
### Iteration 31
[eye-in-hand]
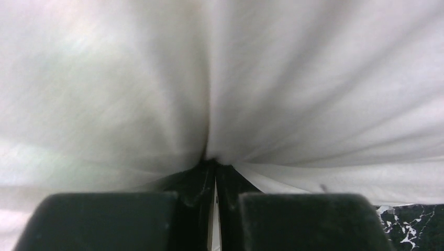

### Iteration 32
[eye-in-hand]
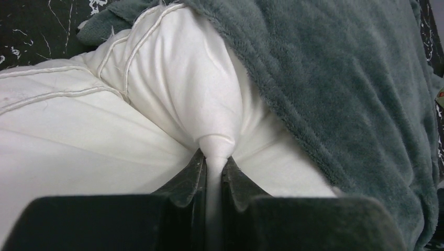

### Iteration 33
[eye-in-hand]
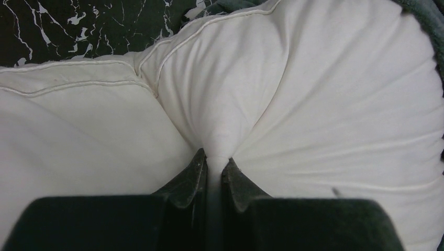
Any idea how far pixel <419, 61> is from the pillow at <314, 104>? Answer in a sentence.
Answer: Measured point to point, pixel <419, 61> and the pillow at <314, 104> are 5.7 inches apart.
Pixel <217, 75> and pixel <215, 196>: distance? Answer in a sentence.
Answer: Pixel <215, 196> lies at a distance from pixel <217, 75> of about 3.7 inches.
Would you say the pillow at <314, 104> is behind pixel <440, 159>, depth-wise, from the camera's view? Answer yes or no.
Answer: No
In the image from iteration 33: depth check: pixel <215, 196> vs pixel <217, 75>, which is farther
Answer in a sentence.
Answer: Between pixel <217, 75> and pixel <215, 196>, the one that lies farther from the camera is pixel <217, 75>.
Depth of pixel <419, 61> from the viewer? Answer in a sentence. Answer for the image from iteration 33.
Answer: Along the camera's viewing axis, pixel <419, 61> is 9.5 inches out.
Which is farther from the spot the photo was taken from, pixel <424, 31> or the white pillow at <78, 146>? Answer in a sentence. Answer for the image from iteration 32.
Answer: Seen from the camera, of pixel <424, 31> and the white pillow at <78, 146> the further one is pixel <424, 31>.
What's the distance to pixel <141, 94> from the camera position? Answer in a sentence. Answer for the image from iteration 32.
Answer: The distance from the camera to pixel <141, 94> is 7.4 inches.
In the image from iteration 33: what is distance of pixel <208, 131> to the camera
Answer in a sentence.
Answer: The z-distance from the camera to pixel <208, 131> is 5.9 inches.
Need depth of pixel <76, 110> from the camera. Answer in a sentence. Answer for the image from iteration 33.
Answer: Measured from the camera, pixel <76, 110> is 7.6 inches away.
